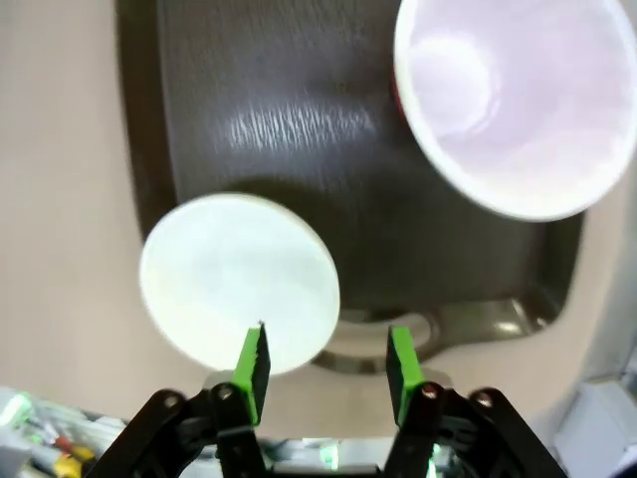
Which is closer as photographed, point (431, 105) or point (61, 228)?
point (431, 105)

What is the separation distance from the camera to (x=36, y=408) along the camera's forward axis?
557 mm

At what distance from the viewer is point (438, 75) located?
0.187 m

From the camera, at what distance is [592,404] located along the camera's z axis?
1264mm

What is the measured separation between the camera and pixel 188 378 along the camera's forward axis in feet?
0.963

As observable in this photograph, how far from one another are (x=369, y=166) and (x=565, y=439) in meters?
2.050

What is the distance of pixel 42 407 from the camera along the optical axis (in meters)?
0.563

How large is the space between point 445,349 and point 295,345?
0.105m

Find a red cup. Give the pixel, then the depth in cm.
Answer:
(519, 94), 17.2 cm

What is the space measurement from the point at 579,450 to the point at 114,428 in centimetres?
196.6

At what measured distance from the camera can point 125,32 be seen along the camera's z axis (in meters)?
0.167

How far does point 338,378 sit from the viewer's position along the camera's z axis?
28.2 cm

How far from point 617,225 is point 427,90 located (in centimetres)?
19.3

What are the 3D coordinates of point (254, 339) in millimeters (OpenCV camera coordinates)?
(-24, 34, 129)

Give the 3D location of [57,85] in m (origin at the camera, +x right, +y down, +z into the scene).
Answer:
(-0.198, -0.122, 0.201)

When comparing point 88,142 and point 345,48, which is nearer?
point 345,48

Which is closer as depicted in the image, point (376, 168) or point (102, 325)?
point (376, 168)

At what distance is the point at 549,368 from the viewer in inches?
10.74
